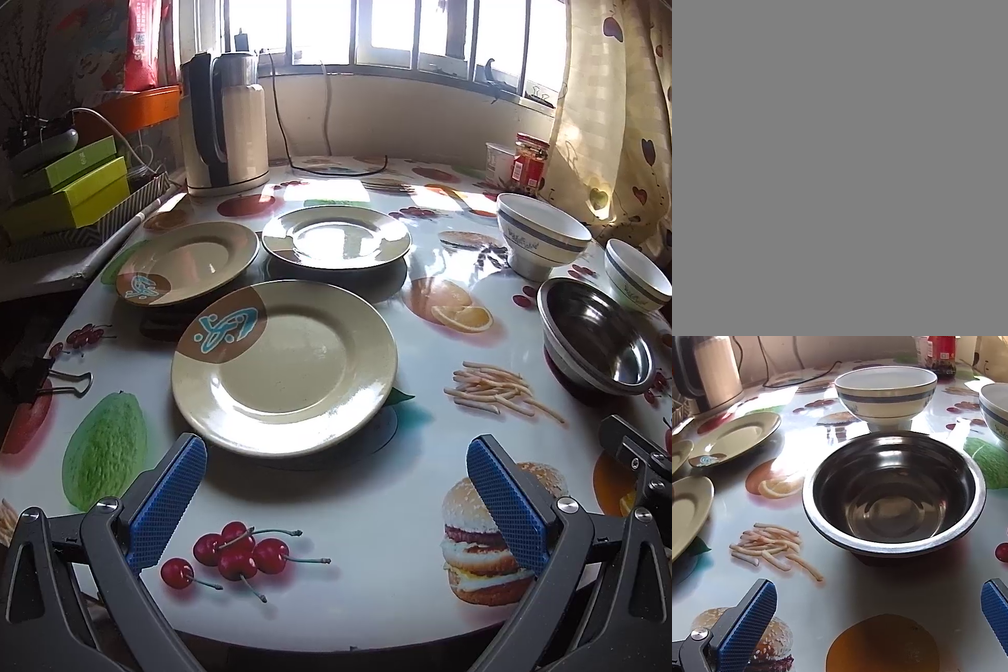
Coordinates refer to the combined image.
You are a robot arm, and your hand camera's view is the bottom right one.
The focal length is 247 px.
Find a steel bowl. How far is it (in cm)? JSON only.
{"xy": [895, 493], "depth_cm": 20.6}
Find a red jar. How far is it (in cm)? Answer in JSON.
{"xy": [941, 346], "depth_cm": 39.5}
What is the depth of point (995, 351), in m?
0.486
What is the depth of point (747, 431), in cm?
32.0
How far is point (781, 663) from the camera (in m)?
0.120
